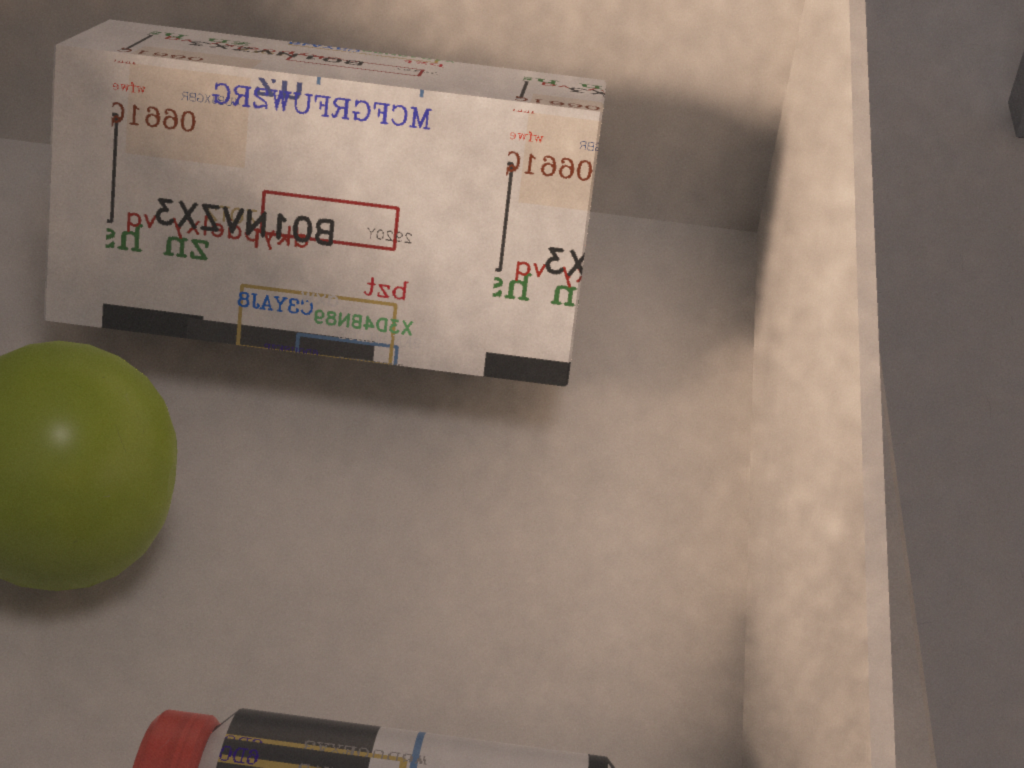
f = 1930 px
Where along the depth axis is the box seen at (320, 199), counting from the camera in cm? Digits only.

59.1

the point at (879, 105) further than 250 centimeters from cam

nope

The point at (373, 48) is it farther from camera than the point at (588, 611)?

yep

